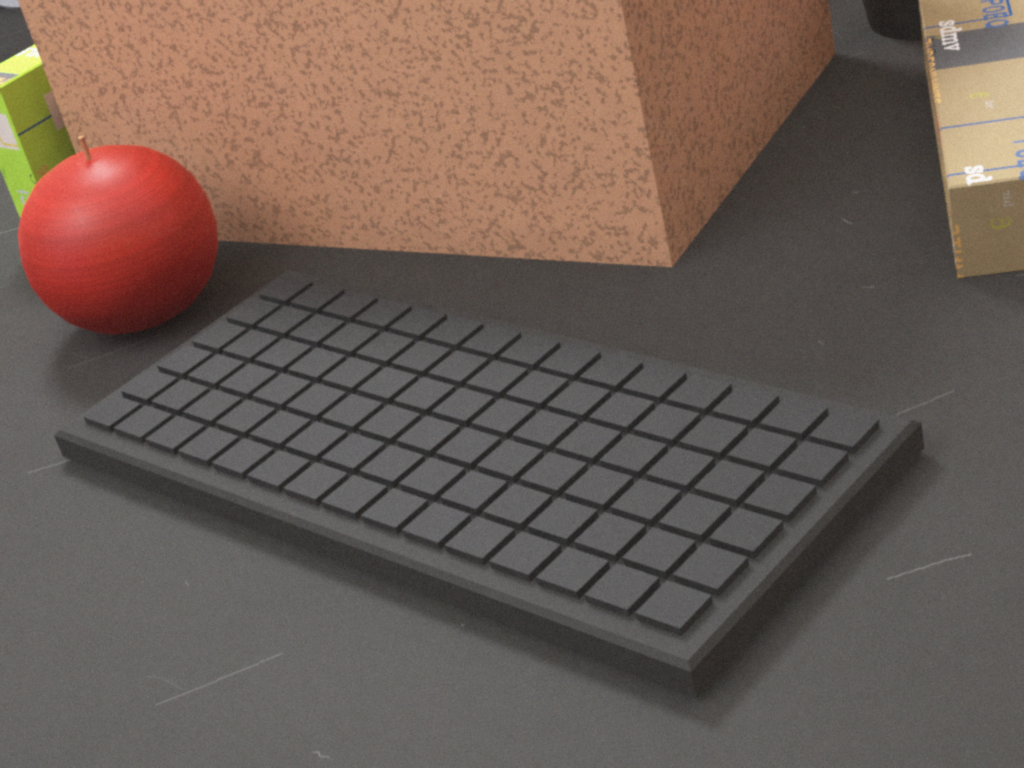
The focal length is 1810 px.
> What depth does the camera see the spot at pixel (616,50) at? Answer in inches. Round it.
approximately 27 inches
> what depth is the spot at pixel (345,626) at
Answer in inches. Round it.
approximately 23 inches
> From where this photo was taken, how far away is the spot at pixel (469,11)? Answer in inches. Round it.
approximately 28 inches
> Determine whether the spot at pixel (101,155) is positioned farther from the camera than the spot at pixel (515,604).
yes
> How far is the spot at pixel (734,133) from me, looking through this camera? Answer in inches. Round it.
approximately 30 inches
> How much distance separates the camera from the spot at pixel (871,41)? Answer in inches. Round it.
approximately 34 inches
